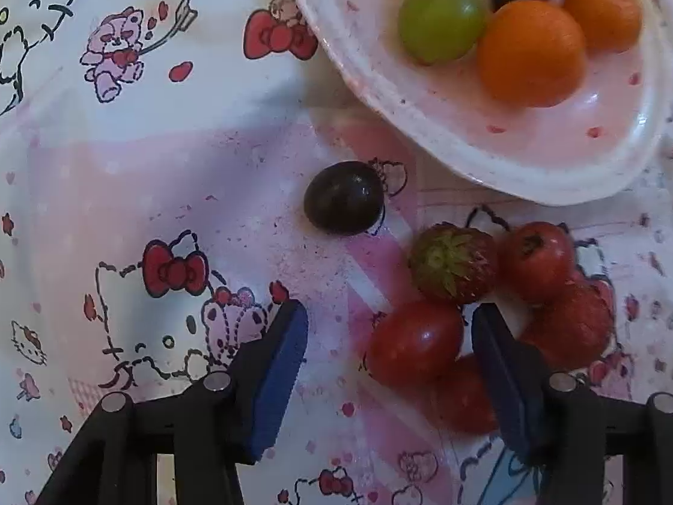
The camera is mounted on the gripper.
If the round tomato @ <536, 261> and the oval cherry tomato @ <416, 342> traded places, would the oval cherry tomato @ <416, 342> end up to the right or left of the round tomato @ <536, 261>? Right.
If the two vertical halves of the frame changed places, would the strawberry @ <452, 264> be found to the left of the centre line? Yes.
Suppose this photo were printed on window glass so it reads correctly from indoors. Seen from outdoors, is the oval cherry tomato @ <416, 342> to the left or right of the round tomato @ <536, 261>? Right.
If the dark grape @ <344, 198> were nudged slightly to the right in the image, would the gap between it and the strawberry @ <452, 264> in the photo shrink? Yes.
